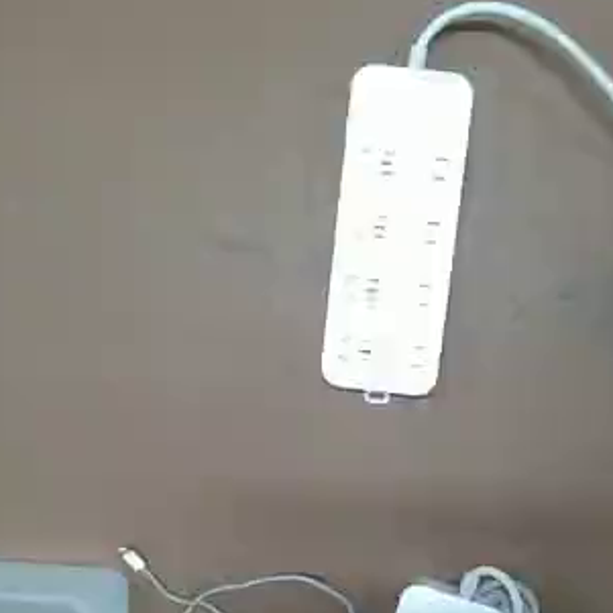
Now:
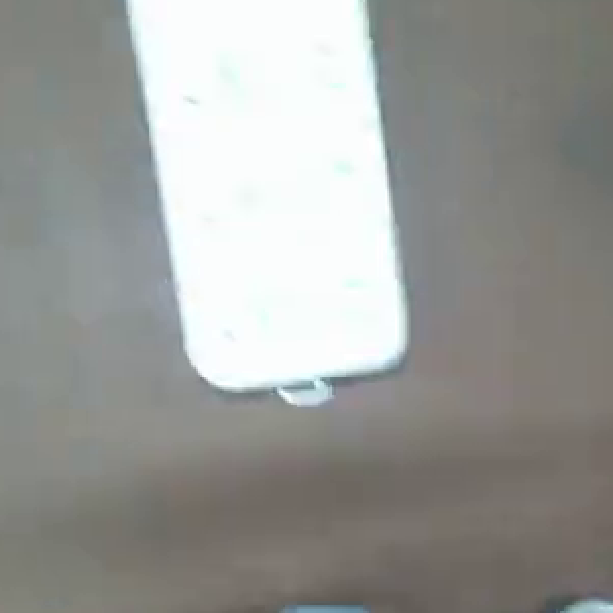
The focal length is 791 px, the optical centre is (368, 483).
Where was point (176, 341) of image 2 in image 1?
[317, 352]
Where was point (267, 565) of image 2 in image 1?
[332, 487]
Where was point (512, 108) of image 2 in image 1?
[535, 275]
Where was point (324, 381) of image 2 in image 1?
[388, 394]
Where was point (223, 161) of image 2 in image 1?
[366, 271]
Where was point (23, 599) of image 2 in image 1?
[203, 466]
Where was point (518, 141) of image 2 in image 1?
[534, 293]
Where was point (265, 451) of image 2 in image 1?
[348, 425]
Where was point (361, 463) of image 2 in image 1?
[398, 446]
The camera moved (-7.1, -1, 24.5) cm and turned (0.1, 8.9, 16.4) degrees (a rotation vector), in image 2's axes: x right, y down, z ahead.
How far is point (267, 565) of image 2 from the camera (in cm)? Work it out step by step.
Same point in image 1: (332, 487)
Lens distortion: small
Without the rotation = (332, 487) rotated by (-0.1, -8.9, -16.4) degrees = (212, 516)
Parallax in x = 212 - 267 = -55 px
Pixels from centre = 212 - 368 = -156 px
Depth = (focal length * move right - pixels from centre * move ahead) / parallax = (791 * (-7.1) - (-156) * 24.5) / (-55) = (-5616.1 - (-3822)) / (-55) = -1794.1 / (-55) = 32.6 cm
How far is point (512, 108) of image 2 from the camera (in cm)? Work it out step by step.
Same point in image 1: (535, 275)
Lens distortion: small
Without the rotation = (535, 275) rotated by (-0.1, -8.9, -16.4) degrees = (347, 259)
Parallax in x = 347 - 512 = -165 px
Pixels from centre = 347 - 368 = -21 px
Depth = (focal length * move right - pixels from centre * move ahead) / parallax = (791 * (-7.1) - (-21) * 24.5) / (-165) = (-5616.1 - (-514.5)) / (-165) = -5101.6 / (-165) = 30.9 cm
